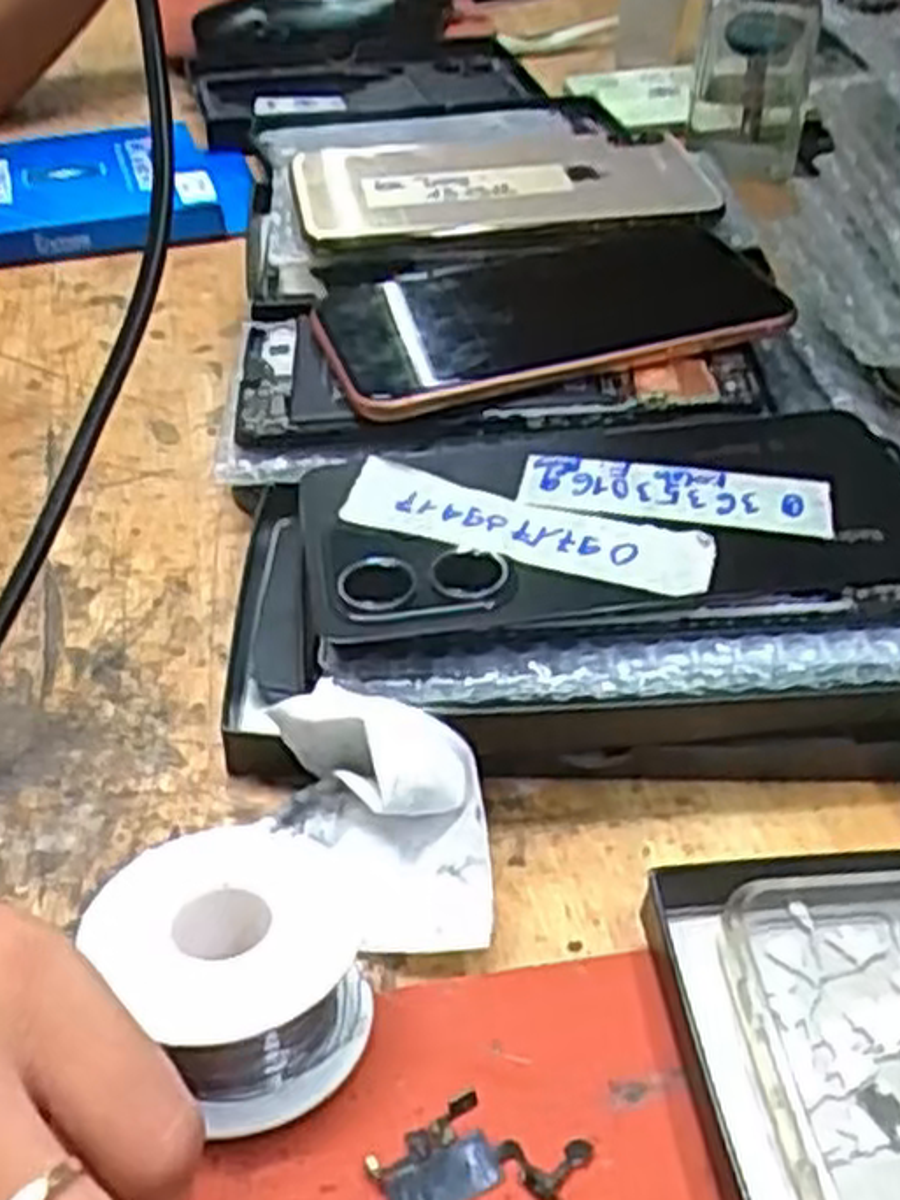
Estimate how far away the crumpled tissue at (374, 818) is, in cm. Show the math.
Endpoints: (376, 695), (376, 955)
True size ~ 5.8 cm
Size in pixels = 955 - 695 = 260 px
Focal length ~ 1210 px
Distance from the camera = focal length * true size / size in pixels = 1210 * 5.8 / 260 = 27.0 cm
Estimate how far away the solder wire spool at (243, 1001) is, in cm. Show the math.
Endpoints: (150, 848), (324, 1102)
True size ~ 6.2 cm
Size in pixels = sqrt((324 - 150)**2 + (1102 - 848)**2) = 308 px
Distance from the camera = focal length * true size / size in pixels = 1210 * 6.2 / 308 = 24.4 cm
